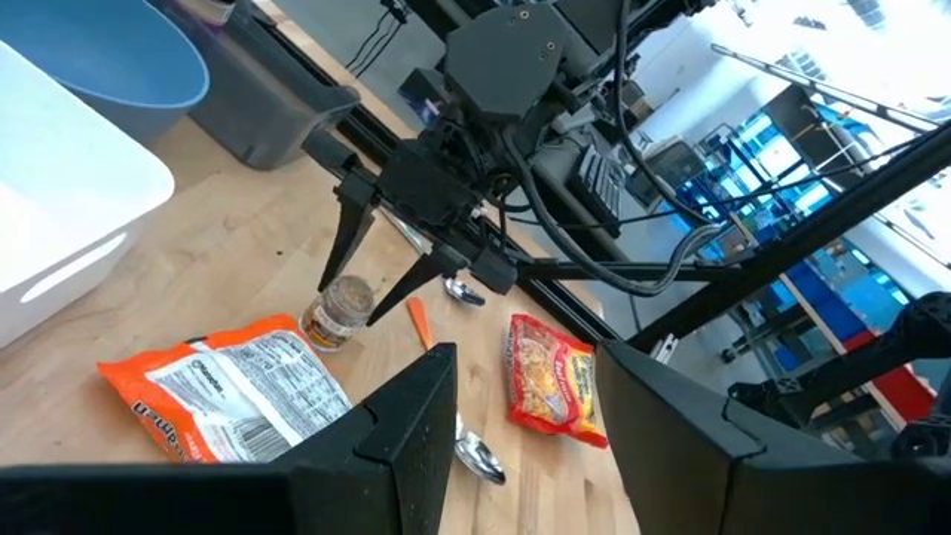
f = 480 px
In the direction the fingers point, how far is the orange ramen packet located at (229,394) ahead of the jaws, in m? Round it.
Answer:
about 0.13 meters
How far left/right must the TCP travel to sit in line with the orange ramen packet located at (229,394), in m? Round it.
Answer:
0.15 meters to the left
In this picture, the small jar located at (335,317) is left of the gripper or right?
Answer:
left
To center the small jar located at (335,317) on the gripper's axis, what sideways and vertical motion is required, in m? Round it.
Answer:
0.12 meters to the left / 0.09 meters down
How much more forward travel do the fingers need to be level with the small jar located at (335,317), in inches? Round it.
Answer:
about 9 inches
